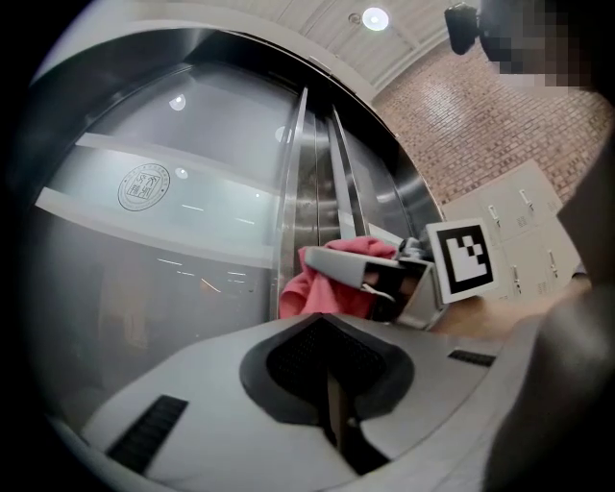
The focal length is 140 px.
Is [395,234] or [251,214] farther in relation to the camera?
[395,234]

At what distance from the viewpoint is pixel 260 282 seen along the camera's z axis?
282 mm

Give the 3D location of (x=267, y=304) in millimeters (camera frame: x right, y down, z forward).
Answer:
(-93, 123, 274)

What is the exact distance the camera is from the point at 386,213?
2.570 ft

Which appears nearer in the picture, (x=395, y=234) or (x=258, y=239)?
(x=258, y=239)

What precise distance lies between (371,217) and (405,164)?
0.93 metres

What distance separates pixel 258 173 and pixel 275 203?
10.6cm

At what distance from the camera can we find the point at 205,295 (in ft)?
0.71

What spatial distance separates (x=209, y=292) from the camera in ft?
0.73

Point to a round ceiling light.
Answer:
(376, 17)

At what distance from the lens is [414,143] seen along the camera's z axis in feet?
5.21

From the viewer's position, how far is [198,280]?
0.718ft

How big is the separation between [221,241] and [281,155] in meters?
0.36

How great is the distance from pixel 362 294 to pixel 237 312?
0.745 ft

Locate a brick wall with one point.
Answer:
(462, 115)

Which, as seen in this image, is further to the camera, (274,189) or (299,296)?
(274,189)

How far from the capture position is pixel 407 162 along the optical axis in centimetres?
108.2

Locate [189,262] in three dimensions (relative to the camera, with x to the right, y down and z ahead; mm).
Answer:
(-228, 36, 219)

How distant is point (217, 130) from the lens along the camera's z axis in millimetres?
334
